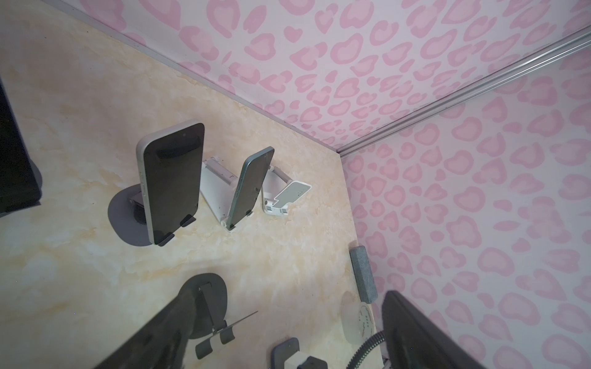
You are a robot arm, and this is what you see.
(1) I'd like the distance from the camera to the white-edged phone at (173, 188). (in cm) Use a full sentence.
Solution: In this image, the depth of the white-edged phone at (173, 188) is roughly 22.5 cm.
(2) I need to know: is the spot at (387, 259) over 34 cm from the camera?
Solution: Yes.
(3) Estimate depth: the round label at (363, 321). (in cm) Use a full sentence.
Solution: The depth at the round label at (363, 321) is 56.3 cm.
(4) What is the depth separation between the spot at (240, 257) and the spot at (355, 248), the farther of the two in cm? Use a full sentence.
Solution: The difference in camera distance, the spot at (355, 248) minus the spot at (240, 257), is 30.2 cm.
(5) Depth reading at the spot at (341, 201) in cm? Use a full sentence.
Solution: From the viewpoint of this photo, the spot at (341, 201) is 76.2 cm away.
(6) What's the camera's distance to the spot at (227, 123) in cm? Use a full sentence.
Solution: The depth at the spot at (227, 123) is 46.4 cm.
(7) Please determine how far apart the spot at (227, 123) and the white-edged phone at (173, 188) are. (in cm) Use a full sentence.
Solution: The direct distance between the spot at (227, 123) and the white-edged phone at (173, 188) works out to 27.3 cm.
